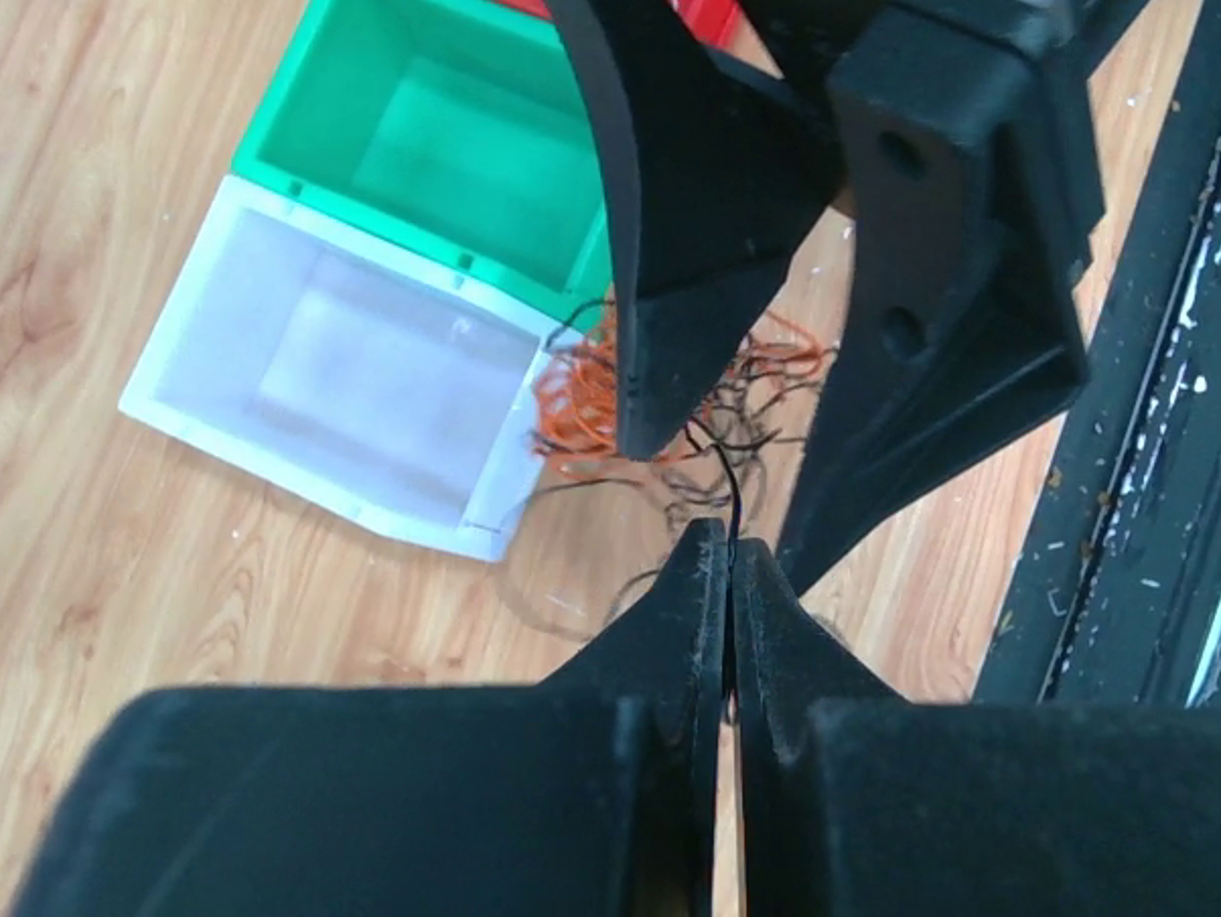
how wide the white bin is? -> around 11.9 centimetres
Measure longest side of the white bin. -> around 18.6 centimetres
